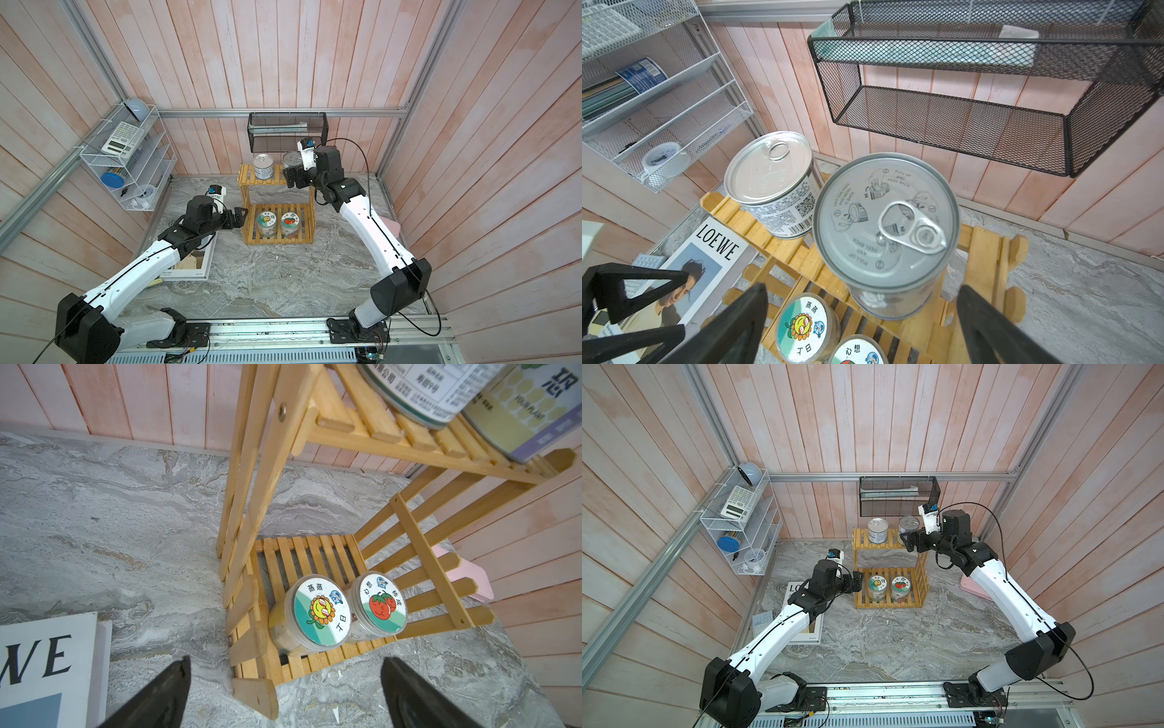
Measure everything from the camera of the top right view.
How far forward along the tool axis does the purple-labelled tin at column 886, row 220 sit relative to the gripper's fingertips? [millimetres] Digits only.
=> 26
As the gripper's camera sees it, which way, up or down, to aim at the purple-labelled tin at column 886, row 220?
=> up
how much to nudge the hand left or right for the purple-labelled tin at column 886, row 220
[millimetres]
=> 13 right
